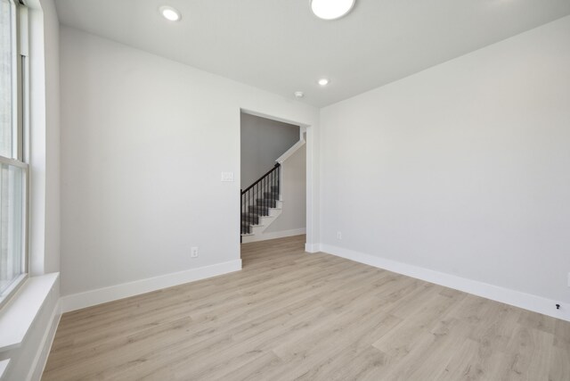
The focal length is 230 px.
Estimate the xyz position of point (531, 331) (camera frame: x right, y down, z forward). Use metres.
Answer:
(1.95, 1.11, 1.83)

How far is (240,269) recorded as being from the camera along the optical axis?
3158 millimetres

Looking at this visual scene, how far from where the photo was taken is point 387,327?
187 cm

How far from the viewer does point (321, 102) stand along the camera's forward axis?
12.7 feet

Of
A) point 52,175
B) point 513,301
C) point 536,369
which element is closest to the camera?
point 536,369

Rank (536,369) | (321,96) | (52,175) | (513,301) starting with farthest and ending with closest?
(321,96), (513,301), (52,175), (536,369)

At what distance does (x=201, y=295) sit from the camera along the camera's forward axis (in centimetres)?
241

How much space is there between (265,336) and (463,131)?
9.40 feet

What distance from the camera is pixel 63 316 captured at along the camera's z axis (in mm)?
2016

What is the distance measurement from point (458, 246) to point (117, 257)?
364cm

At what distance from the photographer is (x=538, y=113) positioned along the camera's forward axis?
83.5 inches

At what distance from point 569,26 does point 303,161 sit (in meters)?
4.40

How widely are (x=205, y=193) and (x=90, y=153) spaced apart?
1.16 meters

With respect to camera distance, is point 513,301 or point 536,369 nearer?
point 536,369

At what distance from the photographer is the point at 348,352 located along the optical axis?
1.59 metres

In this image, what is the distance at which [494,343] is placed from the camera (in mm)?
1698

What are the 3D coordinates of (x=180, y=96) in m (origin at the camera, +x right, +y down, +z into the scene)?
(-1.22, -1.09, 2.69)

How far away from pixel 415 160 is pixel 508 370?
2.15 meters

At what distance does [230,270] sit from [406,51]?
329cm

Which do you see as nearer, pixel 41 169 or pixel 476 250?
pixel 41 169

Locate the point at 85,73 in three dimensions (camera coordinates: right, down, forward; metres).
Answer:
(-1.88, -1.10, 2.17)

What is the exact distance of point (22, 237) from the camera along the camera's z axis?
56.7 inches

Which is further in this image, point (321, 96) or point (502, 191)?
point (321, 96)
